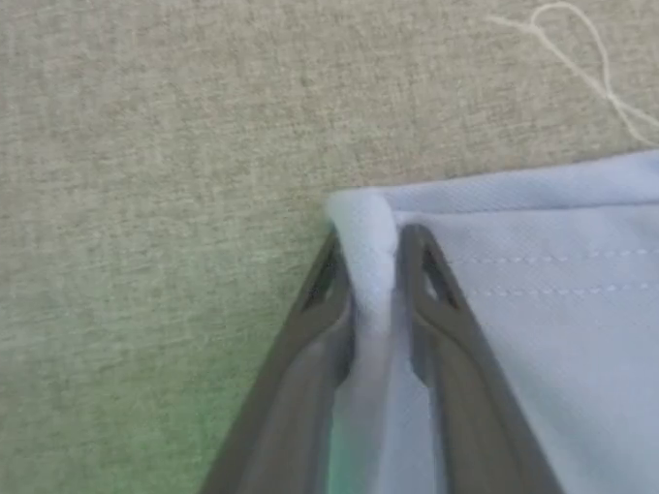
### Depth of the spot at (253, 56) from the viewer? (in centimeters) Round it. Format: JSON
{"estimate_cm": 12}

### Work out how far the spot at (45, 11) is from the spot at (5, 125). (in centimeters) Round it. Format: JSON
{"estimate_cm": 3}

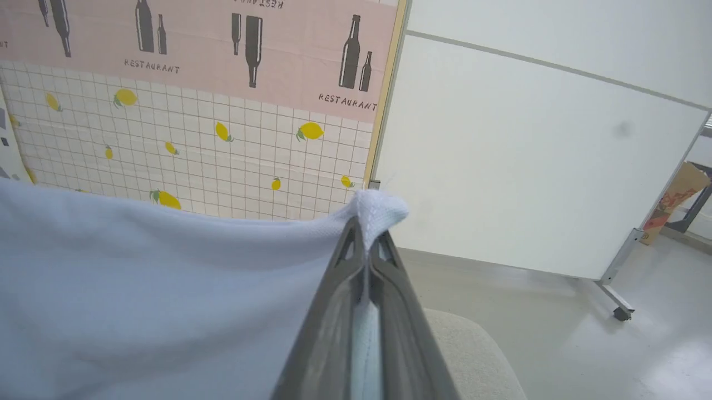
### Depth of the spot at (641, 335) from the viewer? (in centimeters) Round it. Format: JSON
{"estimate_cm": 107}

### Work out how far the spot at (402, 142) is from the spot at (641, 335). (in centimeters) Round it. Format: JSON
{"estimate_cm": 127}

